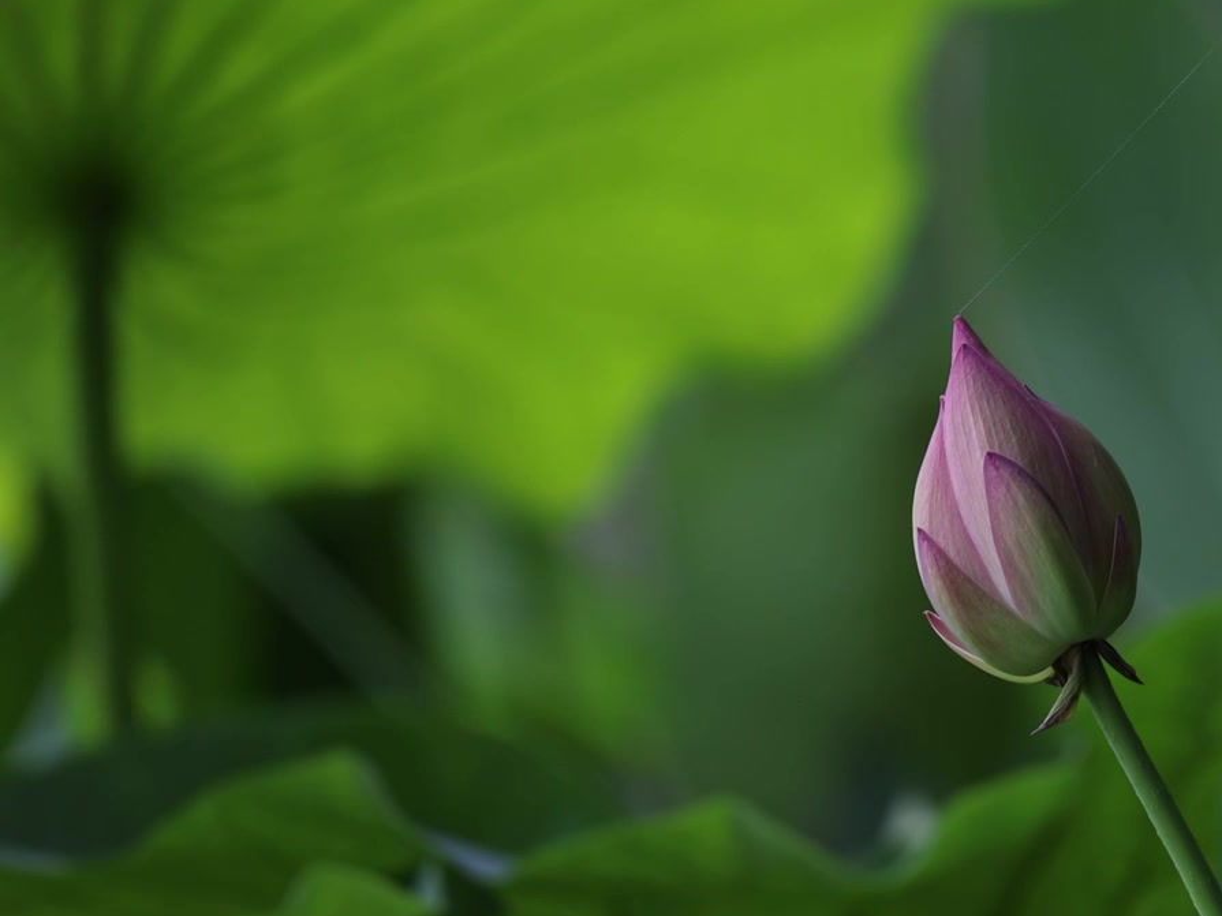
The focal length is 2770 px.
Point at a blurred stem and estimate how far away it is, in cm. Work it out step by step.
Location: (101, 455)
Edge pixels: (93, 183), (108, 731)
Size in pixels = sqrt((108 - 93)^2 + (731 - 183)^2) = 548 px
Physical size ≈ 28.2 cm
Depth = focal length * physical size / size in pixels = 2770 * 28.2 / 548 = 142.5 cm
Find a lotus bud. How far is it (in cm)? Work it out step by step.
Location: (1021, 530)
Edge pixels: (961, 321), (1069, 711)
Size in pixels = sqrt((1069 - 961)^2 + (711 - 321)^2) = 405 px
Physical size ≈ 10.1 cm
Depth = focal length * physical size / size in pixels = 2770 * 10.1 / 405 = 69.1 cm
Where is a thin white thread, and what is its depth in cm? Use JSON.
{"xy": [1129, 137], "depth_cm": 80.4}
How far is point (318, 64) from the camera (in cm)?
145.5
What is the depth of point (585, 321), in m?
1.929
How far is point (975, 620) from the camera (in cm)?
69.3
